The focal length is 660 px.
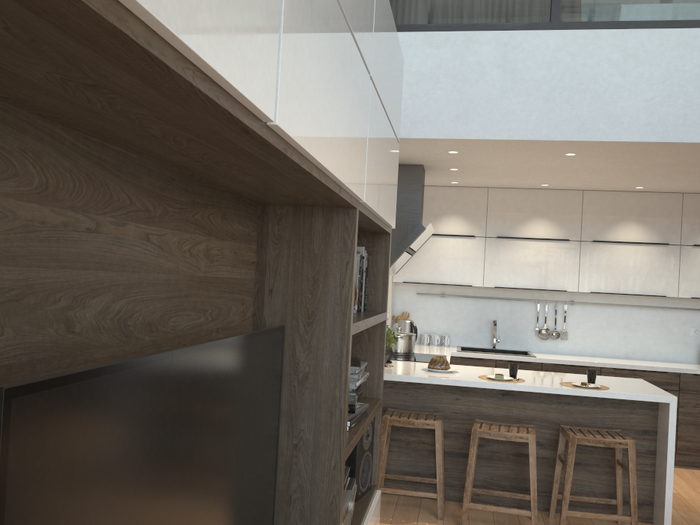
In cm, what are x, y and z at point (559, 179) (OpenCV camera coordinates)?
(177, -71, 565)

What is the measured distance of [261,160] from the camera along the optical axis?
128 centimetres

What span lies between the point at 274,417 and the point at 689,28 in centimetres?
372

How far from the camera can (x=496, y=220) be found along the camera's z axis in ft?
20.6

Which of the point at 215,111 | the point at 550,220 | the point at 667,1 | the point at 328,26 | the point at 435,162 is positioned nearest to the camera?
the point at 215,111

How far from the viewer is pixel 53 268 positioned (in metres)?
1.05

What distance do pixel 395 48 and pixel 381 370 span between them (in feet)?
4.57

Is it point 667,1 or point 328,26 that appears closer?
point 328,26

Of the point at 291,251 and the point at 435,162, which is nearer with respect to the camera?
the point at 291,251

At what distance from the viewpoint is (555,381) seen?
445cm

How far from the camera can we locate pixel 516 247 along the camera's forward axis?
6251 millimetres

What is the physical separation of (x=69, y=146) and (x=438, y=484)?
3.55 meters

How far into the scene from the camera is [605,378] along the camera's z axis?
15.5ft

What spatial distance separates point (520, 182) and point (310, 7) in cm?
492

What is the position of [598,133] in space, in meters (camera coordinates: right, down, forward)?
(1.55, -0.80, 4.17)

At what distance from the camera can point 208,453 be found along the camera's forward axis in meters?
1.38

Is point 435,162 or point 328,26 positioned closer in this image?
point 328,26

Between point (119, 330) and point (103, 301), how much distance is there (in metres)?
0.09

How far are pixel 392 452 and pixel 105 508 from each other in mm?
3729

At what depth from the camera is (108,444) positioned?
975 millimetres

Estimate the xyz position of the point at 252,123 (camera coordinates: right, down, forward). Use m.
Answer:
(-0.15, -0.21, 1.01)

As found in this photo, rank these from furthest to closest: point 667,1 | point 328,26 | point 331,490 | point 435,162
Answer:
1. point 435,162
2. point 667,1
3. point 331,490
4. point 328,26

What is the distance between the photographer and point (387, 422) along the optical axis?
4.17m
